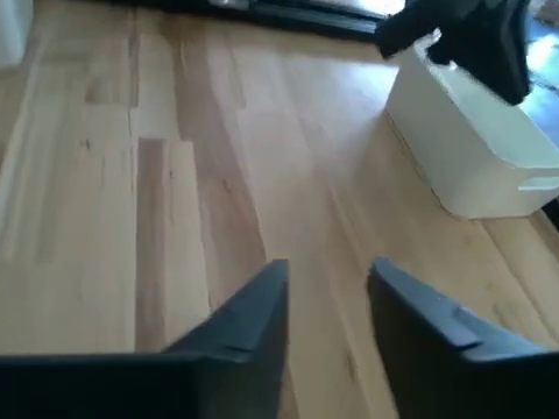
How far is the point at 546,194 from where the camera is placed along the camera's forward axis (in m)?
0.348

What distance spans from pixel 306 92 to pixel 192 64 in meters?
0.126

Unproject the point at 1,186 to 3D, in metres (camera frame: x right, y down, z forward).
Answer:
(-0.186, -0.015, 0.260)

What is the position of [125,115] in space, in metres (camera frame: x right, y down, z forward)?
(-0.133, -0.081, 0.332)

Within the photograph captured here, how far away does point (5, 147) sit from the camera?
281mm

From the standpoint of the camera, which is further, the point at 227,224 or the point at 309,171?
the point at 309,171

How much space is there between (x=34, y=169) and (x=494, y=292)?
36.9 cm

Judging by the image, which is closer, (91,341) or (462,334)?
(462,334)

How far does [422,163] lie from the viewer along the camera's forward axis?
38.4cm

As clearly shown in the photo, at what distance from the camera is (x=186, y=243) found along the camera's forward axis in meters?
0.267

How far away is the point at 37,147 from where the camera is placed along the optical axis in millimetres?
288

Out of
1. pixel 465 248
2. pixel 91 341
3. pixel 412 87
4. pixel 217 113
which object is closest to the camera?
pixel 91 341

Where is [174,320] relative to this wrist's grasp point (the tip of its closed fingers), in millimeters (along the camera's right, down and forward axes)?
(-80, 49, 123)

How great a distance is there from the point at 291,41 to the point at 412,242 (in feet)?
1.038

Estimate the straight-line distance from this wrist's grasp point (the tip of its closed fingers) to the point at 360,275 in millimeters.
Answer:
185

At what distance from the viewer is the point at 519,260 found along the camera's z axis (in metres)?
0.337

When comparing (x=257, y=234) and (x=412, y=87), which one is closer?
(x=257, y=234)

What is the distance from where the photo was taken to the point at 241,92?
1.293 ft

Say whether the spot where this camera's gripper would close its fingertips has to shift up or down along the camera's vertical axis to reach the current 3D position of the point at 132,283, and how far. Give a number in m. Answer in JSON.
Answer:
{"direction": "down", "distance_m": 0.028}

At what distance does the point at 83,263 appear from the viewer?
241mm

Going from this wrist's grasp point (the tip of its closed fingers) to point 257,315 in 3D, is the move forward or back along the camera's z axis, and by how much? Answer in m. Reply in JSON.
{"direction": "back", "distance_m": 0.039}

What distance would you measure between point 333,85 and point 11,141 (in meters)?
0.324

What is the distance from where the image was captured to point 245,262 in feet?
0.882

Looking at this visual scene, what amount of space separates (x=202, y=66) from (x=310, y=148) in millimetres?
151

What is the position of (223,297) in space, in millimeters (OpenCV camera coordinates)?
(-37, 57, 249)

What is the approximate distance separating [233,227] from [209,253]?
29mm

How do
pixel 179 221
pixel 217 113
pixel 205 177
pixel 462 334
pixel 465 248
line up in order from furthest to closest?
pixel 217 113 > pixel 465 248 > pixel 205 177 > pixel 179 221 > pixel 462 334
